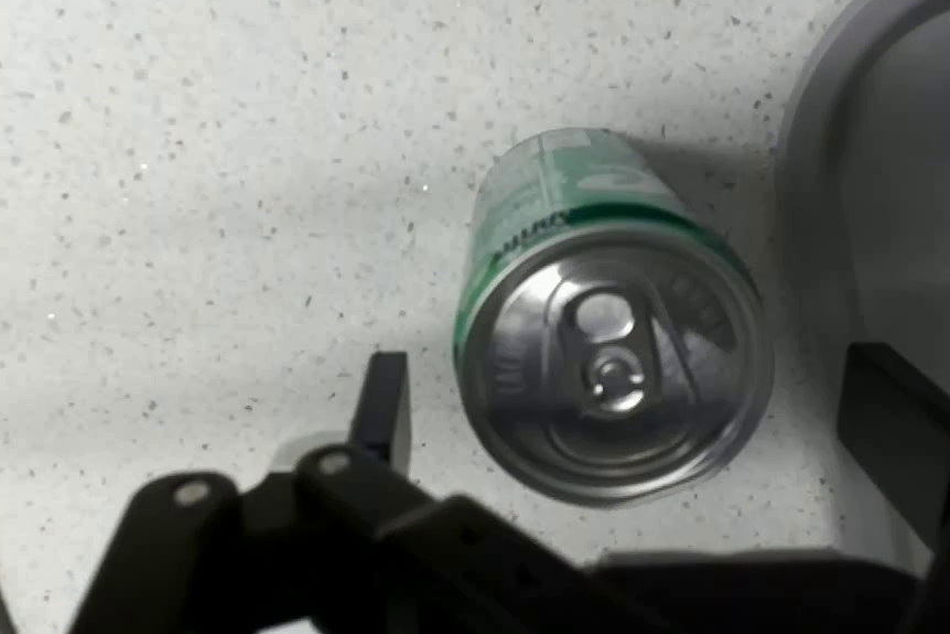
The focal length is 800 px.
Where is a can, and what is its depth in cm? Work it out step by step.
Position in the image: (612, 345)
Edge pixels: (453, 349), (749, 278)
Size in the image = √((749 − 453)² + (349 − 278)²) = 304 px
True size ≈ 5.1 cm
Distance = focal length × true size / size in the image = 800 × 5.1 / 304 = 13.4 cm
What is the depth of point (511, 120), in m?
0.227
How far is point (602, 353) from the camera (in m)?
0.137
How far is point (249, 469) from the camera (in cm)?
26.9
